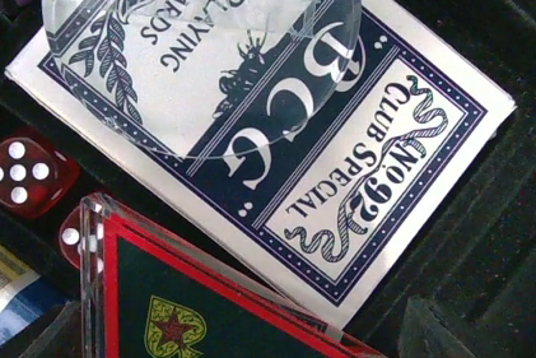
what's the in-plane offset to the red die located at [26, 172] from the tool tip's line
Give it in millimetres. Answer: 48 mm left / 22 mm up
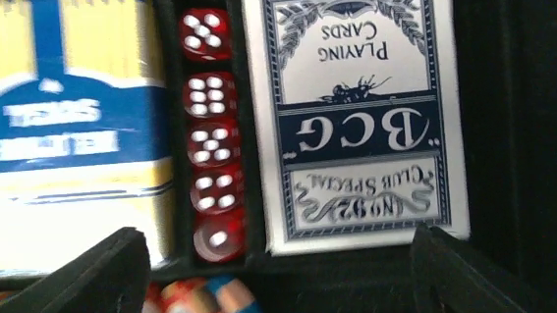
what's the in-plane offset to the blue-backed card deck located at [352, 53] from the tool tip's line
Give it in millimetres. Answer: 22 mm right / 38 mm up
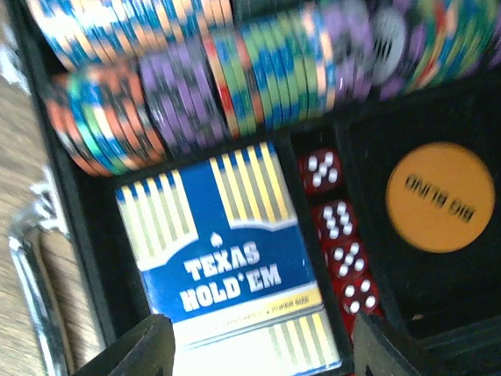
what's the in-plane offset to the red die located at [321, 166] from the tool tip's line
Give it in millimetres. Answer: 24 mm right / 28 mm up
